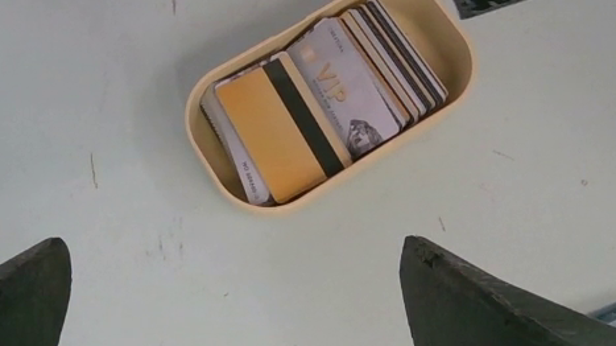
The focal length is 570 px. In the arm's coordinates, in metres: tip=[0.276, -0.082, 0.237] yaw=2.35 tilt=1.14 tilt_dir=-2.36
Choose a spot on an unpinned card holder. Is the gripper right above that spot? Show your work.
Unpinned card holder: pixel (429, 27)
Spot straight below the gripper: (242, 298)
Offset right in the image ≈ 0.129 m
Offset up in the image ≈ 0.180 m
Image right, in the arm's axes = (cos(yaw), sin(yaw)) = (cos(2.35), sin(2.35)) = (-0.703, 0.711)
Image up, in the arm's axes = (-sin(yaw), cos(yaw)) = (-0.711, -0.703)
Move = offset right * image right + offset up * image up = 0.129 * (-0.703, 0.711) + 0.180 * (-0.711, -0.703) = (-0.219, -0.035) m
New position = tip + move = (0.276, -0.082) + (-0.219, -0.035) = (0.057, -0.117) m
Length of the move = sqrt((-0.219)^2 + (-0.035)^2) = 0.222 m
Lined up (within 0.02 m)? 0.222 >= 0.02, so no
